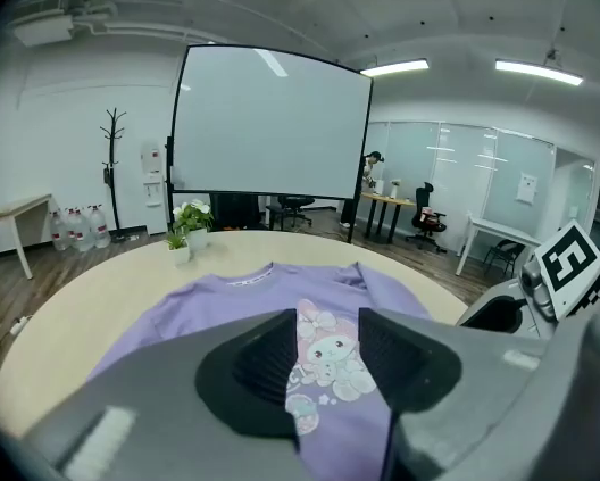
Q: Tell me which of the spot at (183, 155) and the spot at (440, 259) sits nearer to the lens.
A: The spot at (183, 155).
Q: Tell me which of the spot at (453, 116) and the white screen at pixel (272, 131) sits nearer to the lens.
A: The white screen at pixel (272, 131).
Q: Tell me which of the spot at (410, 151) and the spot at (451, 260) sits nearer to the lens.
A: The spot at (451, 260).
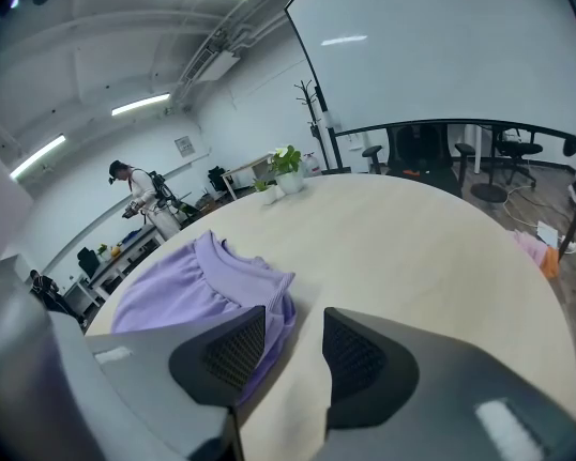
Q: Tell me which of the spot at (420, 104) and the spot at (283, 377) sits nearer to the lens.
A: The spot at (283, 377).
Q: Tell me which of the spot at (167, 167) and the spot at (202, 185) sits nearer to the lens.
A: The spot at (167, 167).
Q: Tell me which of the spot at (326, 129) and the spot at (389, 304) sits nearer to the lens.
A: The spot at (389, 304).
